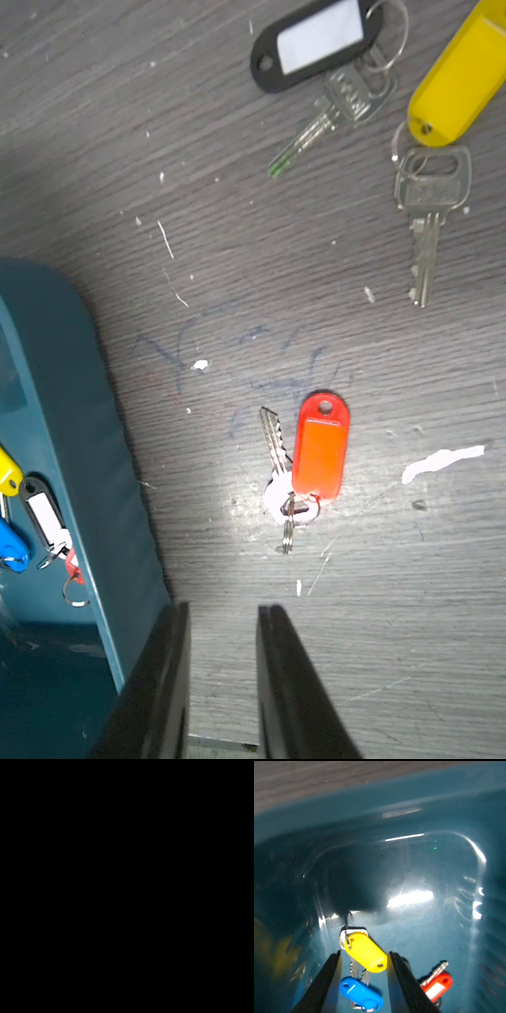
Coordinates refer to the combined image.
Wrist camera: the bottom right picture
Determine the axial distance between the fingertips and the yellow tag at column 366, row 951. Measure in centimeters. 1.8 cm.
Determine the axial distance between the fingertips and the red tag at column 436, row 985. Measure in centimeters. 1.6 cm.
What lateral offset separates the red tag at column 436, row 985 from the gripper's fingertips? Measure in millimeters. Right: 72 mm.
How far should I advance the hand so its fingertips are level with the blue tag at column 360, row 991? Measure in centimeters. 1.3 cm.
